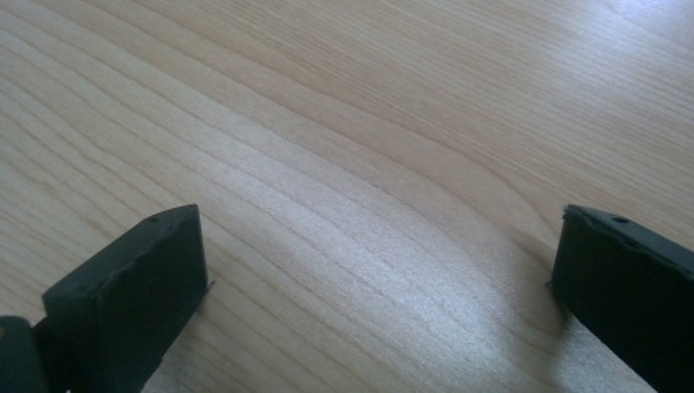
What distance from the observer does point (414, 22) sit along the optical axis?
139 millimetres

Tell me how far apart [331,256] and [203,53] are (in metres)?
0.092

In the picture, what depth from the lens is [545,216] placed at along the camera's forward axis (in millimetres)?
104

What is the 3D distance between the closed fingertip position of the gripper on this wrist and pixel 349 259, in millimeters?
19

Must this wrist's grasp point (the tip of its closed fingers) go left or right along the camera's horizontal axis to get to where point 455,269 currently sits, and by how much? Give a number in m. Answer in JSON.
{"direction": "right", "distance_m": 0.021}

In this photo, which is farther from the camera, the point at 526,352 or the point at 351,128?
the point at 351,128

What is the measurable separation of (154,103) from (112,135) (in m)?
0.017

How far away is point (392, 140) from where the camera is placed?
11.6cm

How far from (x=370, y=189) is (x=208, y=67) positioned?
0.076m

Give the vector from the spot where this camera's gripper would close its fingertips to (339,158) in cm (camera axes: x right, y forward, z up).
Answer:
(-1.1, 0.1, 1.9)

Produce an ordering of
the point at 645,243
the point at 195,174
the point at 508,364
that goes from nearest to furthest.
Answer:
the point at 645,243, the point at 508,364, the point at 195,174

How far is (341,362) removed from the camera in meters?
0.088

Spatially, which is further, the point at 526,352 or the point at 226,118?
the point at 226,118

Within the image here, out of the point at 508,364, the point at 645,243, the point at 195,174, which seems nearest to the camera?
the point at 645,243

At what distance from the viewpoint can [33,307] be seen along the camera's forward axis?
0.308 feet

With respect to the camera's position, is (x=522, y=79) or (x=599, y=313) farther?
(x=522, y=79)

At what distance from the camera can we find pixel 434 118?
11.9 cm

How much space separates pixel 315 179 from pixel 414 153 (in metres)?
0.033

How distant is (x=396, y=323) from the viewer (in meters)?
0.092

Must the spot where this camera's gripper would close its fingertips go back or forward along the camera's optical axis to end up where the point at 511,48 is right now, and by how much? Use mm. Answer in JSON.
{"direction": "forward", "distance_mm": 21}

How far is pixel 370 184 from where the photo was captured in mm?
109

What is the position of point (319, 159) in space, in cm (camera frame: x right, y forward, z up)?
(-0.8, 11.3, 1.2)

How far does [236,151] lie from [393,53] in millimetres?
68

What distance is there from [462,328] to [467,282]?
0.040ft

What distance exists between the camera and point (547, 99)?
0.123 meters

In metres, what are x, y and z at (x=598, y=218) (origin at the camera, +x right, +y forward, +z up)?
(0.051, 0.072, -0.005)

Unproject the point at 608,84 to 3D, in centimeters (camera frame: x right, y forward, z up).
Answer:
(9.3, 12.5, 4.0)
